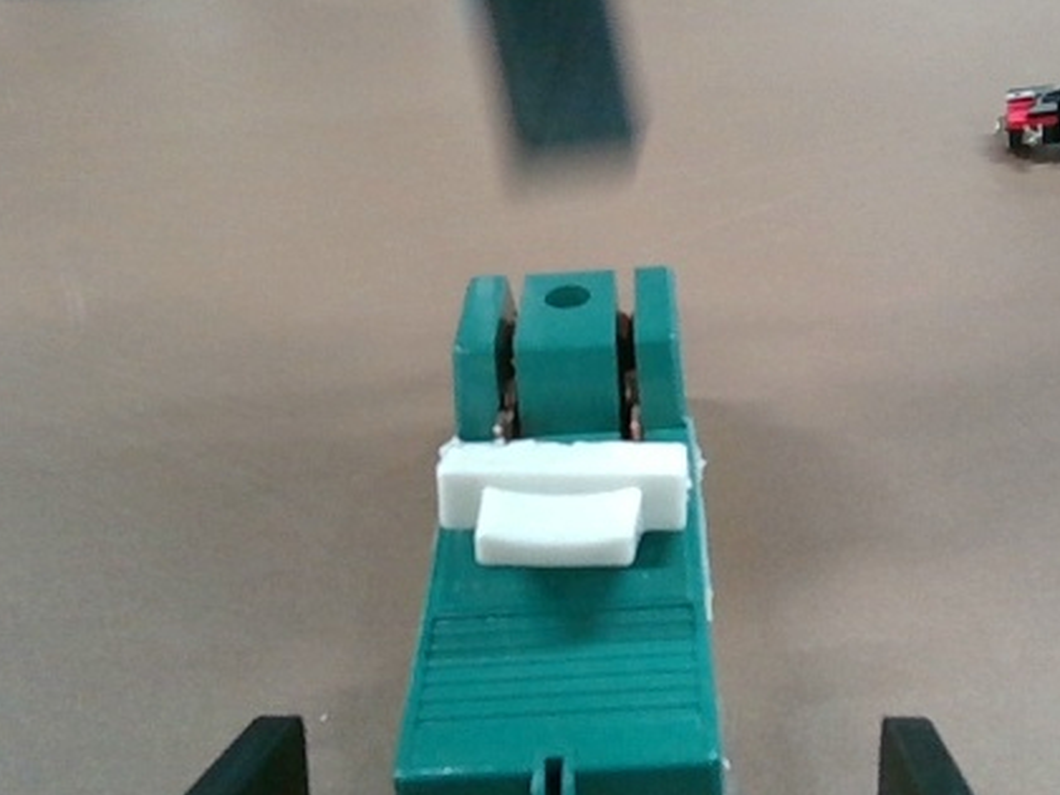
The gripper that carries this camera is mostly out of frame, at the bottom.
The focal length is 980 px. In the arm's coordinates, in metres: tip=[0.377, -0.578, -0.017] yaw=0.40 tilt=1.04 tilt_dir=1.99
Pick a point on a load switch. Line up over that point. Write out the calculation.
Load switch: pixel (564, 624)
Going straight down, the gripper lands at: (592, 776)
Error right in the image ≈ -0.001 m
Error up in the image ≈ 0.000 m
Image right, in the arm's axes = (cos(yaw), sin(yaw)) = (cos(0.40), sin(0.40)) = (0.921, 0.389)
Image up, in the arm's axes = (-sin(yaw), cos(yaw)) = (-0.389, 0.921)
Move = error right × image right + error up × image up = -0.001 × (0.921, 0.389) + 0.000 × (-0.389, 0.921) = (-0.001, 0.000) m
Goal = tip + move = (0.377, -0.578) + (-0.001, 0.000) = (0.376, -0.578) m
Length of the move = √((-0.001)² + 0.000²) = 0.001 m
Lined up before the move (within 0.02 m)? 0.001 < 0.02, so yes
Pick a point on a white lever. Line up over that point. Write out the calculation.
White lever: pixel (559, 498)
Going straight down, the gripper lands at: (592, 776)
Error right in the image ≈ -0.002 m
Error up in the image ≈ 0.019 m
Image right, in the arm's axes = (cos(yaw), sin(yaw)) = (cos(0.40), sin(0.40)) = (0.921, 0.389)
Image up, in the arm's axes = (-sin(yaw), cos(yaw)) = (-0.389, 0.921)
Move = error right × image right + error up × image up = -0.002 × (0.921, 0.389) + 0.019 × (-0.389, 0.921) = (-0.009, 0.017) m
Goal = tip + move = (0.377, -0.578) + (-0.009, 0.017) = (0.368, -0.561) m
Length of the move = √((-0.009)² + 0.017²) = 0.019 m
Lined up before the move (within 0.02 m)? 0.019 < 0.02, so yes
